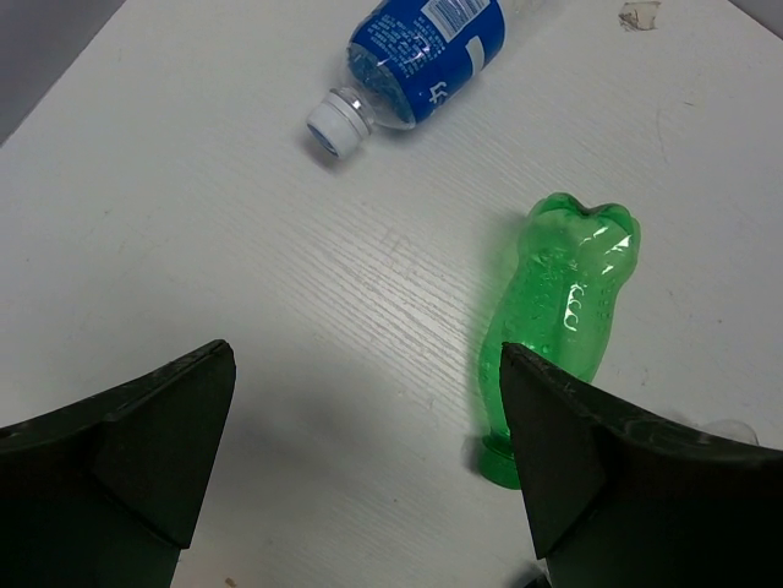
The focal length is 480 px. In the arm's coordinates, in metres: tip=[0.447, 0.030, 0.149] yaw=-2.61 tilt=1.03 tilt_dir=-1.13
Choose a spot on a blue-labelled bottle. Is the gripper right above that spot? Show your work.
Blue-labelled bottle: at (417, 49)
Going straight down, the gripper lands at: (341, 359)
Error right in the image ≈ 0.032 m
Error up in the image ≈ 0.154 m
Image right, in the arm's axes = (cos(yaw), sin(yaw)) = (cos(-2.61), sin(-2.61)) = (-0.862, -0.507)
Image up, in the arm's axes = (-sin(yaw), cos(yaw)) = (0.507, -0.862)
Move = error right × image right + error up × image up = 0.032 × (-0.862, -0.507) + 0.154 × (0.507, -0.862) = (0.050, -0.149) m
New position = tip + move = (0.447, 0.030) + (0.050, -0.149) = (0.497, -0.119) m
Distance to move = √(0.050² + (-0.149)²) = 0.157 m
Lined up (within 0.02 m)? 0.157 ≥ 0.02, so no
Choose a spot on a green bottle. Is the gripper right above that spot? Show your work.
Green bottle: at (578, 250)
Going straight down, the gripper lands at: (341, 359)
Error right in the image ≈ 0.113 m
Error up in the image ≈ 0.053 m
Image right, in the arm's axes = (cos(yaw), sin(yaw)) = (cos(-2.61), sin(-2.61)) = (-0.862, -0.507)
Image up, in the arm's axes = (-sin(yaw), cos(yaw)) = (0.507, -0.862)
Move = error right × image right + error up × image up = 0.113 × (-0.862, -0.507) + 0.053 × (0.507, -0.862) = (-0.071, -0.103) m
New position = tip + move = (0.447, 0.030) + (-0.071, -0.103) = (0.376, -0.073) m
Distance to move = √((-0.071)² + (-0.103)²) = 0.125 m
Lined up (within 0.02 m)? 0.125 ≥ 0.02, so no
